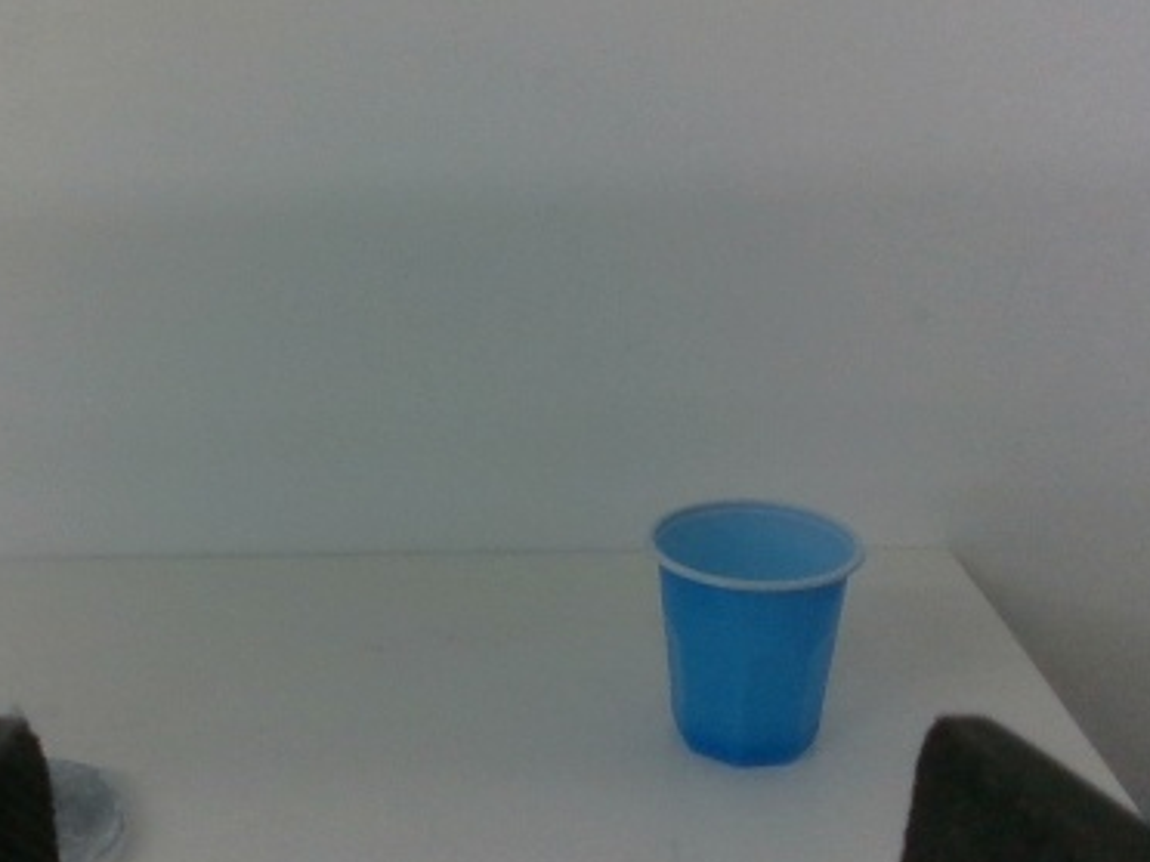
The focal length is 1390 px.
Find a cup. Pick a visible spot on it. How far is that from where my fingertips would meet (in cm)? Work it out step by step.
Where the fingertips would meet: pixel (473, 835), depth ≈ 11.9 cm
Cup: pixel (762, 557), depth ≈ 49.8 cm
Ahead = object depth - fingertip depth = 49.8 - 11.9 = 37.9 cm
Right of the fingertips ≈ 12.6 cm
Down from the fingertips ≈ 0.3 cm
Total distance = sqrt(ahead^2 + right^2 + down^2) = sqrt(37.9^2 + 12.6^2 + 0.3^2) = 39.9 cm
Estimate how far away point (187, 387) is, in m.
0.64
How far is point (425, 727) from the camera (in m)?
0.52
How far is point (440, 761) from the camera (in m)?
0.50
